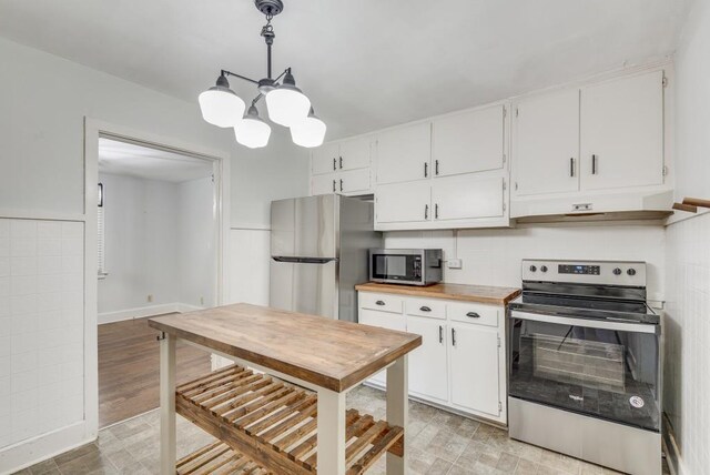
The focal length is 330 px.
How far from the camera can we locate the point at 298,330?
4.80ft

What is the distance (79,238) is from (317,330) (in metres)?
1.77

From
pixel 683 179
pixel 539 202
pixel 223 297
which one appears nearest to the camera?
pixel 683 179

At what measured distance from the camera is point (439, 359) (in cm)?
250

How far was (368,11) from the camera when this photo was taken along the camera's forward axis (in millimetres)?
1592

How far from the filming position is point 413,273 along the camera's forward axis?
2.81 meters

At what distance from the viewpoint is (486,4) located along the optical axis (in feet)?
5.06

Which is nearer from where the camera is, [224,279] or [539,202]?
[539,202]

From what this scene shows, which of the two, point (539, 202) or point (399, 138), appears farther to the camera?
point (399, 138)

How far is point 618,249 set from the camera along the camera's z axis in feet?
7.61

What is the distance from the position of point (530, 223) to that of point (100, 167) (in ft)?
17.9

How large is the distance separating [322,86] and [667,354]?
2.84m

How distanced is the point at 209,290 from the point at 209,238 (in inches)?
33.0

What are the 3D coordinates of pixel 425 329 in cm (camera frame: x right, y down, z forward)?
(54, 71, 256)

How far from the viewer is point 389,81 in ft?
7.47

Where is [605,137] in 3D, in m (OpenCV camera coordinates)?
(1.62, -0.65, 2.15)

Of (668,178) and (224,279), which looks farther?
(224,279)

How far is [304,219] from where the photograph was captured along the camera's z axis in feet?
9.95

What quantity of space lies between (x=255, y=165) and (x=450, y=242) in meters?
1.98

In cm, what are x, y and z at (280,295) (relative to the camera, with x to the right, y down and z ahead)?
(-71, 55, 315)

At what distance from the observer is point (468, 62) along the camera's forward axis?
2.03 m

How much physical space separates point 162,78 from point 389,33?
159cm

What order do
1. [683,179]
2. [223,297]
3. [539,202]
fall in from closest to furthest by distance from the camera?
[683,179], [539,202], [223,297]
